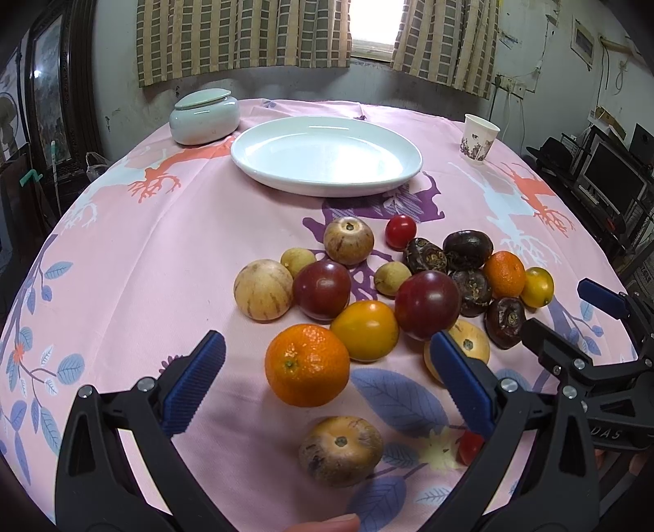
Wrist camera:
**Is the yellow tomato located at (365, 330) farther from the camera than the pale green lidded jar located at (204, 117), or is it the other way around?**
pale green lidded jar

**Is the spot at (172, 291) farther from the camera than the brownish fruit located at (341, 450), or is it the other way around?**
spot at (172, 291)

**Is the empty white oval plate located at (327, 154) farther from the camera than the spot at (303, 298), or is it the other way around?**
empty white oval plate located at (327, 154)

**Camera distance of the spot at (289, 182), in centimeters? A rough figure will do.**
23

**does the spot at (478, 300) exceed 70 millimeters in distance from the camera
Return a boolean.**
True

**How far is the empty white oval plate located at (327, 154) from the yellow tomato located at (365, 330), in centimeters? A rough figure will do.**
28

